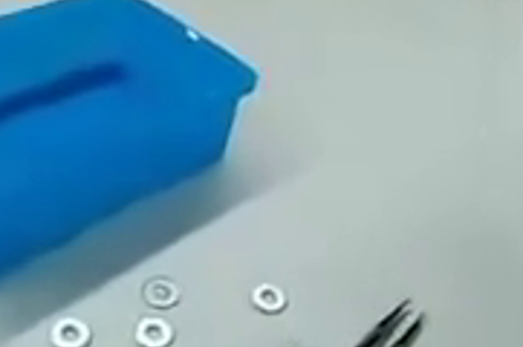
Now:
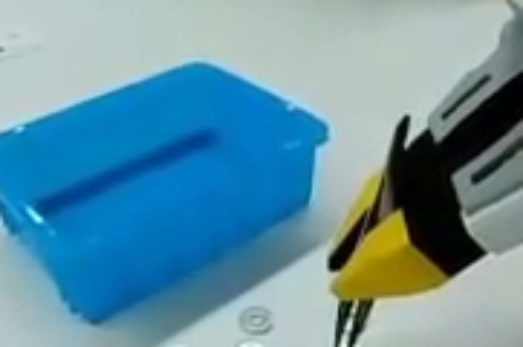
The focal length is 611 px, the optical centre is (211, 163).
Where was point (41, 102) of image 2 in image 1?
out of view
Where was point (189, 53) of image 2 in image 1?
out of view
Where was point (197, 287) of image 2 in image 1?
[94, 248]
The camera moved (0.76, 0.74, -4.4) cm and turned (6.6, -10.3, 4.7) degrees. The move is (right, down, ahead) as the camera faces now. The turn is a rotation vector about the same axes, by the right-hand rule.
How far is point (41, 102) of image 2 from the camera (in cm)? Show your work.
Match in image 1: out of view, so can't triangulate
Depth ≈ 48.0 cm
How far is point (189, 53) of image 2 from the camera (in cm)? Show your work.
Match in image 1: out of view, so can't triangulate
Depth ≈ 54.3 cm
